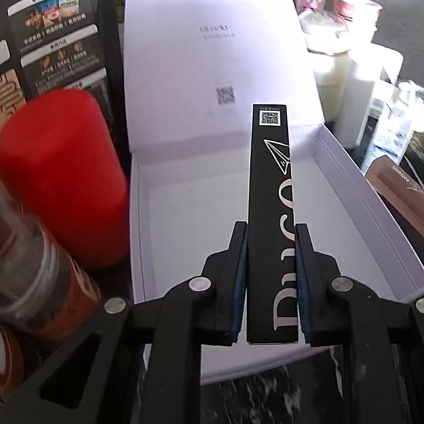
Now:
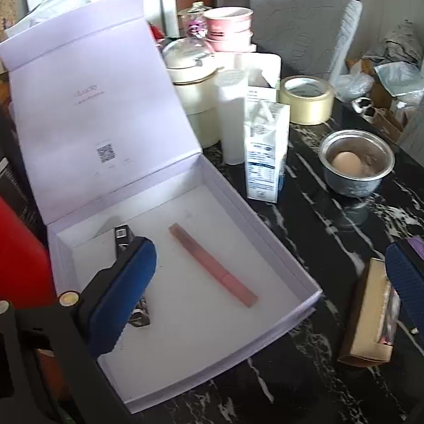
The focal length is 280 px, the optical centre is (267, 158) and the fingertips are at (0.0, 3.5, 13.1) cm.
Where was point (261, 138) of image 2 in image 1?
[397, 122]
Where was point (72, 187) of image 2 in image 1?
[176, 119]
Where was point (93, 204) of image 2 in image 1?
[196, 144]
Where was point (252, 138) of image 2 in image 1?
[388, 121]
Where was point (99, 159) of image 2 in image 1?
[216, 99]
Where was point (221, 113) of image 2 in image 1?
[348, 91]
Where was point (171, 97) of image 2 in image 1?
[303, 61]
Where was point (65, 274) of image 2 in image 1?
[140, 214]
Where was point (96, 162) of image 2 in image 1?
[211, 101]
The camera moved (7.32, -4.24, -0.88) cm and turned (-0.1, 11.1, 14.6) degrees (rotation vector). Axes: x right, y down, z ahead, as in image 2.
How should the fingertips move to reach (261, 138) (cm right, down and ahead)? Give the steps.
Same point in image 1: (397, 122)
Lens distortion: too large to triangulate
Estimated depth ≈ 29.5 cm
Right of the camera = (x - centre x) × depth / focal length = (261 - 267) × 29.5 / 280 = -0.6 cm
Down from the camera = (y - centre y) × depth / focal length = (138 - 158) × 29.5 / 280 = -2.1 cm
From the fingertips = (right, down, depth) - fingertips = (-0.6, -2.1, 29.5) - (0.0, 3.5, 13.1) = (-0.6, -5.6, 16.4) cm
Between the fingers? no
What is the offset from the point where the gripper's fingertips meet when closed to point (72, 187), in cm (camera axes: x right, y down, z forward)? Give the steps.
Same point in image 1: (176, 119)
Lens distortion: too large to triangulate
Estimated depth ≈ 26.9 cm
Right of the camera ≈ -23.0 cm
Down from the camera ≈ 3.4 cm
From the fingertips = (right, down, depth) - fingertips = (-23.0, 3.4, 26.9) - (0.0, 3.5, 13.1) = (-23.0, -0.1, 13.8) cm
Between the fingers? no
